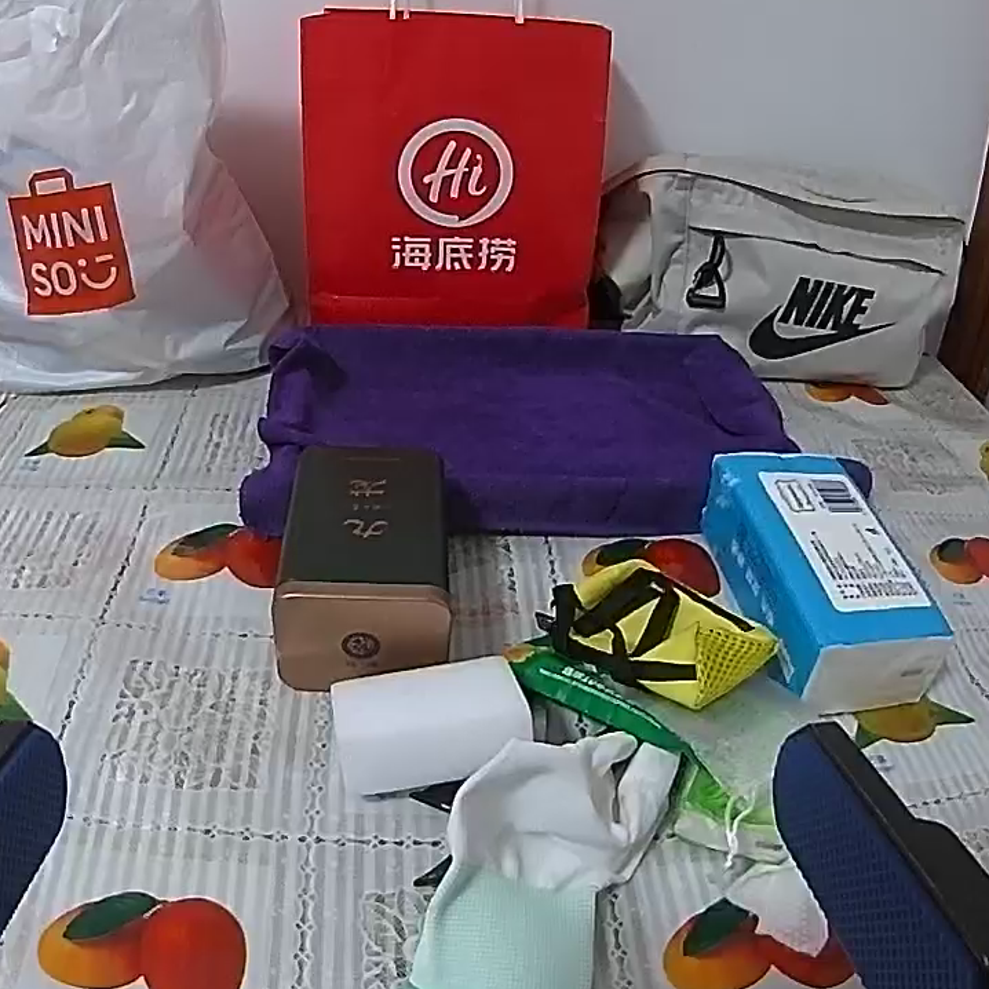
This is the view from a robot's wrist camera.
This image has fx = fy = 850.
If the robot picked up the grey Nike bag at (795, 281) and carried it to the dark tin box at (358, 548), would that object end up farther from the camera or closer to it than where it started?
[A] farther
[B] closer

[B] closer

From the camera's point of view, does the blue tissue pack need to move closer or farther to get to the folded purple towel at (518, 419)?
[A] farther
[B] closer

[A] farther

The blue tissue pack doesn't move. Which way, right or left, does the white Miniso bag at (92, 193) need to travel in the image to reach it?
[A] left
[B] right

[B] right

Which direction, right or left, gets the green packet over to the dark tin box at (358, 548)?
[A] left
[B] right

[A] left

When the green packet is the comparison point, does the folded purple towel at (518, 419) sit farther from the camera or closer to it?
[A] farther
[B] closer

[A] farther

